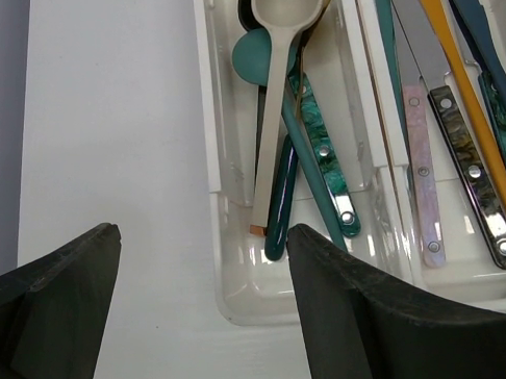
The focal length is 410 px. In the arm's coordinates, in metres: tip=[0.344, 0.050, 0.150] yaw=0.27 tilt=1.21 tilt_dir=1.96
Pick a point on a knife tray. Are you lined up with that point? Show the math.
Knife tray: at (484, 289)
Going straight down, the gripper lands at: (268, 265)
Offset right in the image ≈ 0.123 m
Offset up in the image ≈ -0.018 m
Image right, in the arm's axes = (cos(yaw), sin(yaw)) = (cos(0.27), sin(0.27)) = (0.964, 0.267)
Image up, in the arm's axes = (-sin(yaw), cos(yaw)) = (-0.267, 0.964)
Move = offset right × image right + offset up × image up = 0.123 × (0.964, 0.267) + (-0.018) × (-0.267, 0.964) = (0.123, 0.015) m
New position = tip + move = (0.344, 0.050) + (0.123, 0.015) = (0.467, 0.065) m
Length of the move = √(0.123² + 0.015²) = 0.124 m
Lined up (within 0.02 m)? 0.124 ≥ 0.02, so no
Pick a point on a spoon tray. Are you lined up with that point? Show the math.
Spoon tray: at (231, 137)
Going straight down, the gripper lands at: (268, 265)
Offset right in the image ≈ -0.016 m
Offset up in the image ≈ 0.082 m
Image right, in the arm's axes = (cos(yaw), sin(yaw)) = (cos(0.27), sin(0.27)) = (0.964, 0.267)
Image up, in the arm's axes = (-sin(yaw), cos(yaw)) = (-0.267, 0.964)
Move = offset right × image right + offset up × image up = -0.016 × (0.964, 0.267) + 0.082 × (-0.267, 0.964) = (-0.037, 0.075) m
New position = tip + move = (0.344, 0.050) + (-0.037, 0.075) = (0.307, 0.125) m
Length of the move = √((-0.037)² + 0.075²) = 0.084 m
Lined up (within 0.02 m)? 0.084 ≥ 0.02, so no
